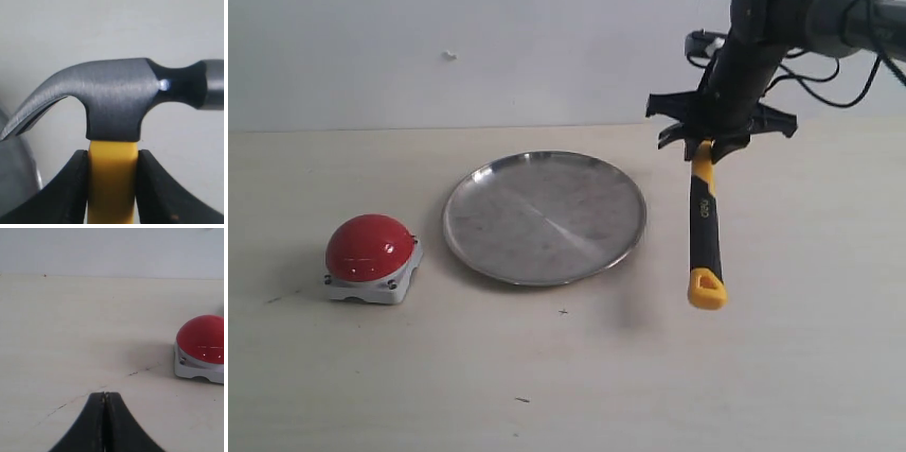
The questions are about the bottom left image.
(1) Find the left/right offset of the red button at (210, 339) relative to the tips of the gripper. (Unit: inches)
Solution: Right: 5.5 inches
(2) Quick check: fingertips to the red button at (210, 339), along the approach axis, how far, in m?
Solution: 0.220 metres
